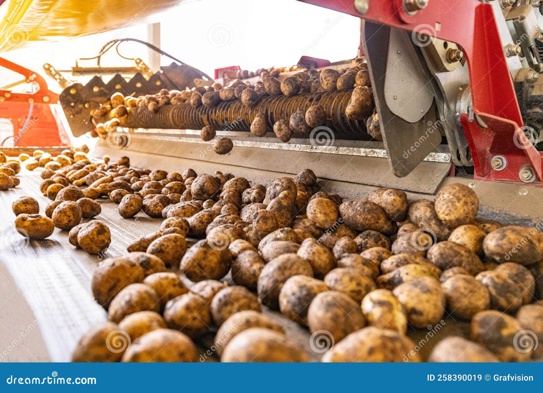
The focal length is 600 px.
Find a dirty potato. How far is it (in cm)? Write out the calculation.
Pixel: (262, 347)
Edges: (226, 346), (306, 354)
Span in the image = sqrt((306 - 226)^2 + (354 - 346)^2) = 80 px
Real span: about 8.5 cm
Distance = focal length * real span / span in the image = 600 * 8.5 / 80 = 63.8 cm
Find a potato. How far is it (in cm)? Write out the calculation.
Pixel: (373, 346)
Edges: (324, 353), (414, 345)
Span in the image = sqrt((414 - 324)^2 + (353 - 345)^2) = 90 px
Real span: about 9.5 cm
Distance = focal length * real span / span in the image = 600 * 9.5 / 90 = 63.3 cm
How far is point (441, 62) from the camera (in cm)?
92.4
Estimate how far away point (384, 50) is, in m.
0.929
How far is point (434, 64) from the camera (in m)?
0.931
